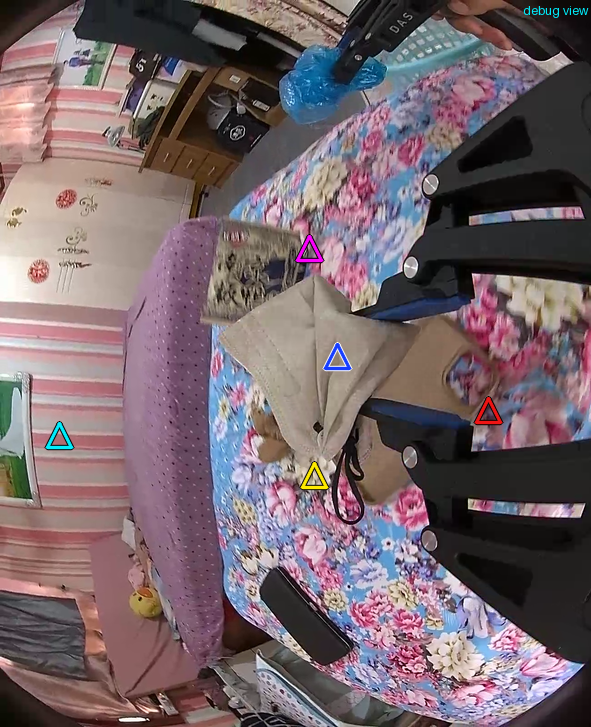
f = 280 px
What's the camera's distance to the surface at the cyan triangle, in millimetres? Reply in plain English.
Maybe 1963 millimeters.
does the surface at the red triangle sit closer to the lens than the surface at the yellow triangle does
Yep.
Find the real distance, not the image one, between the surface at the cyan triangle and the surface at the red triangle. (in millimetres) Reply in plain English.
Somewhere around 3034 millimeters.
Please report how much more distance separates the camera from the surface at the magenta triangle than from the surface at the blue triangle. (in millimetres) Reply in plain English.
Depth difference is 181 millimeters.
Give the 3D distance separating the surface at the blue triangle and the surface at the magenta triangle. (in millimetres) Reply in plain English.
I'd say 218 millimeters.
